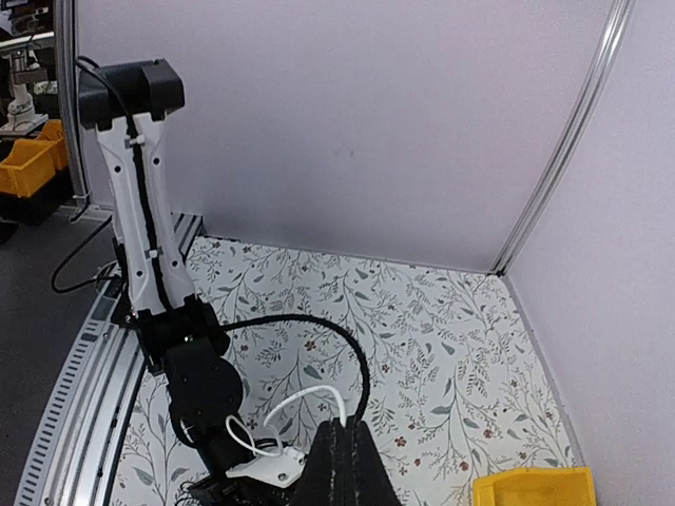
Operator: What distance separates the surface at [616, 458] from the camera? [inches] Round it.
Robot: Around 16 in.
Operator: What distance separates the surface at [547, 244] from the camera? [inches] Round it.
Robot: Around 28 in.
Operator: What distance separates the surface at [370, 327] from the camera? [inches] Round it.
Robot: Around 24 in.
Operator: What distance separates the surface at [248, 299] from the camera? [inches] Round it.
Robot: Around 24 in.
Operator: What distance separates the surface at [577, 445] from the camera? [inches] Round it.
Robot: Around 19 in.
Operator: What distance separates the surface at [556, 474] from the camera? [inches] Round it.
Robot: Around 14 in.
